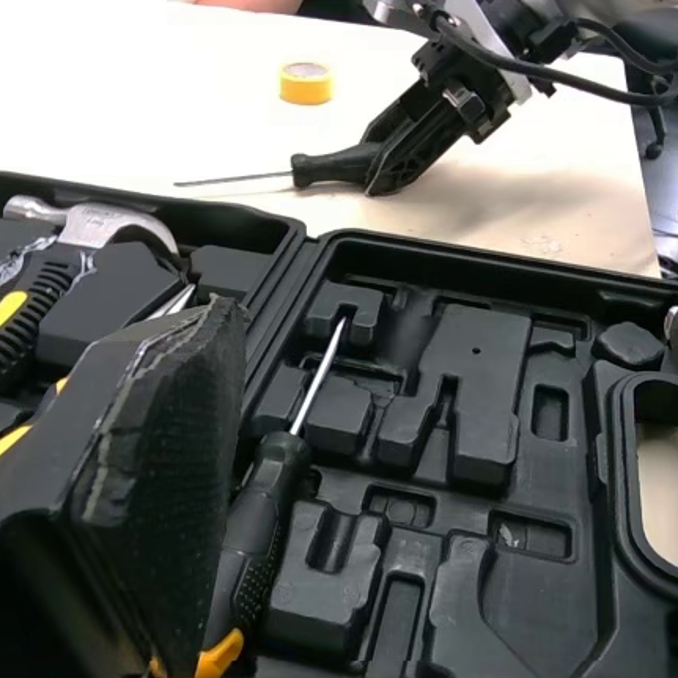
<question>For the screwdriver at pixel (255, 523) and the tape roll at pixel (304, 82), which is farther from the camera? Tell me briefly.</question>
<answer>The tape roll, by depth.</answer>
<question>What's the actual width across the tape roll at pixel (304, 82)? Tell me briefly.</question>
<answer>Somewhere near 1.6 inches.</answer>
